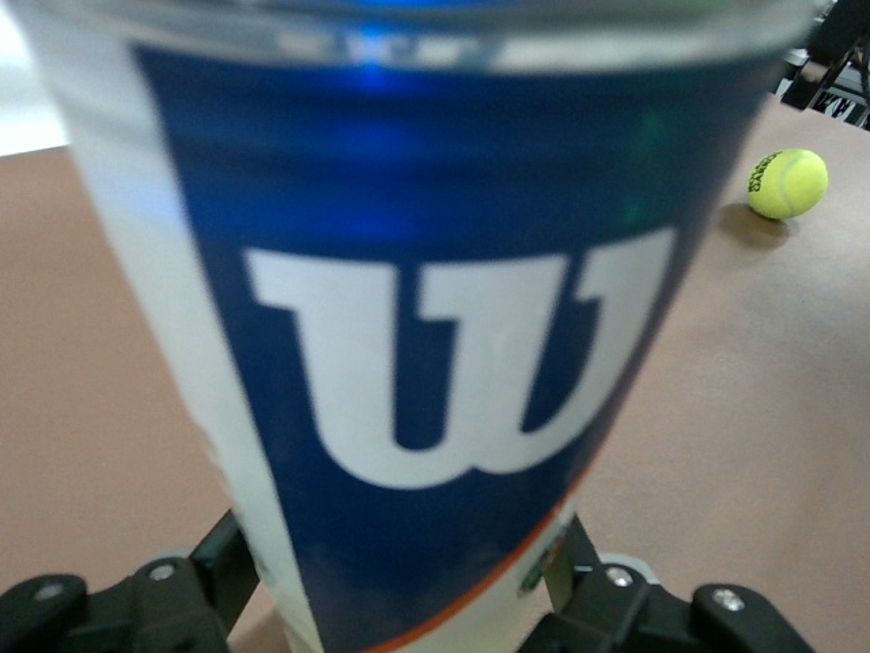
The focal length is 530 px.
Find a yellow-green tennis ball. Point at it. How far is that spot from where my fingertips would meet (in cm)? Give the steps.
Where the fingertips would meet: at (406, 531), depth ≈ 16.4 cm
Yellow-green tennis ball: at (790, 180), depth ≈ 50.3 cm
Forward = object depth − fingertip depth = 50.3 − 16.4 = 33.9 cm
Right of the fingertips ≈ 34.9 cm
Down from the fingertips ≈ -20.9 cm
Straight-line distance = √(forward² + right² + down²) = √(33.9² + 34.9² + (-20.9)²) = 53.0 cm
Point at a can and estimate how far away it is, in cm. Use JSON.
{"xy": [403, 227], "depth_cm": 7.1}
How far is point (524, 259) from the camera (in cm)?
7.7
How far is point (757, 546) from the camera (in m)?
0.246
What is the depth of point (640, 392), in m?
0.310
